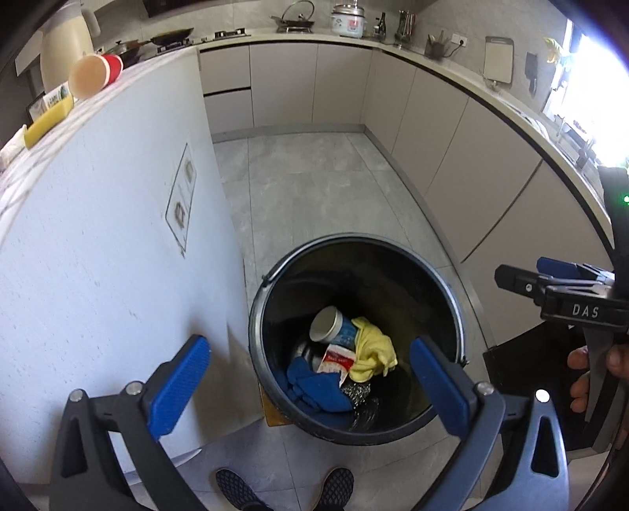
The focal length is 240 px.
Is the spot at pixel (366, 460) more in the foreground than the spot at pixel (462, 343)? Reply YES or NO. NO.
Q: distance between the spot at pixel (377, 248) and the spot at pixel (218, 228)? 42.2 cm.
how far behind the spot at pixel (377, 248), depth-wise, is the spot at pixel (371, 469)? 33.0 cm.
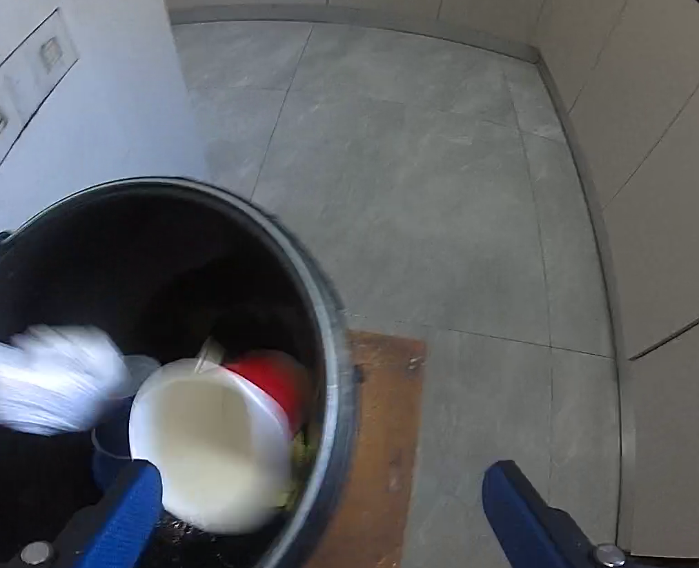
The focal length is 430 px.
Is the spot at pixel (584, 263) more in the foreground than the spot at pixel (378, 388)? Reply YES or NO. NO.
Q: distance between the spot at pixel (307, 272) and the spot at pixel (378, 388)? 25.2 cm.
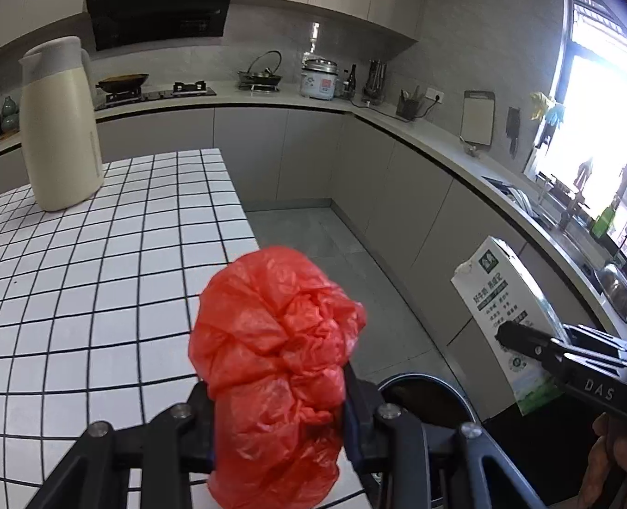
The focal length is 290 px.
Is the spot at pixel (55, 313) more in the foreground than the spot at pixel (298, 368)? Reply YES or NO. NO.
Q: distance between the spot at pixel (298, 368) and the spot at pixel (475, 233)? 119.5 cm.
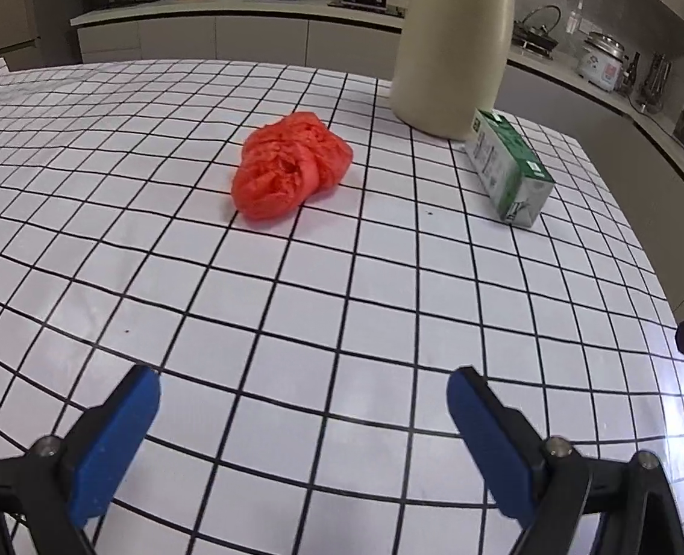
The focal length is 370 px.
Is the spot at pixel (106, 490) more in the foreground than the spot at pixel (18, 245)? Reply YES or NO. YES.
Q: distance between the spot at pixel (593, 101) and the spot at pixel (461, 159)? 161.4 cm.
